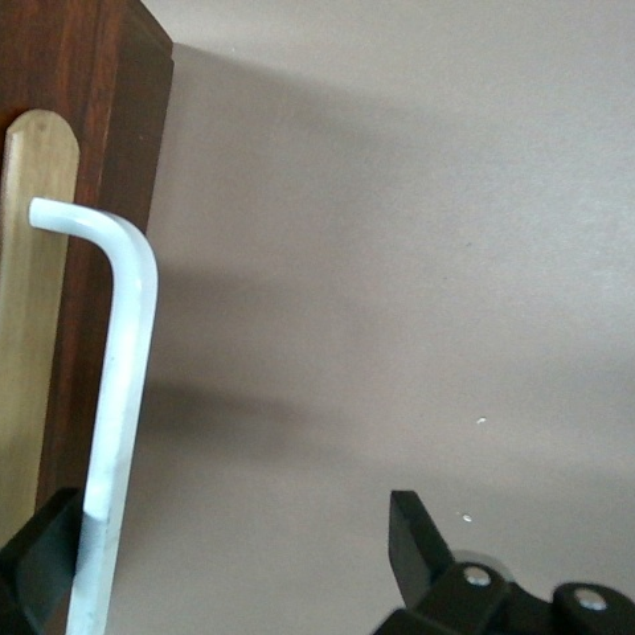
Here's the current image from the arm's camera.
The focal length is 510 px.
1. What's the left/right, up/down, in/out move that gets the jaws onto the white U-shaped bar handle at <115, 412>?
The fingertips need to go 2.9 cm left, 4.3 cm up and 3.1 cm back.
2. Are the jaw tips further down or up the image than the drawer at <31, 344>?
The jaw tips are further down in the image.
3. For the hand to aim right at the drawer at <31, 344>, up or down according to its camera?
Up in the wrist-cam view.
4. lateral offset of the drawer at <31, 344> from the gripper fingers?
6.3 cm left, approximately.
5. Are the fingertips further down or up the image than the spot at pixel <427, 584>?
The fingertips are further up in the image.
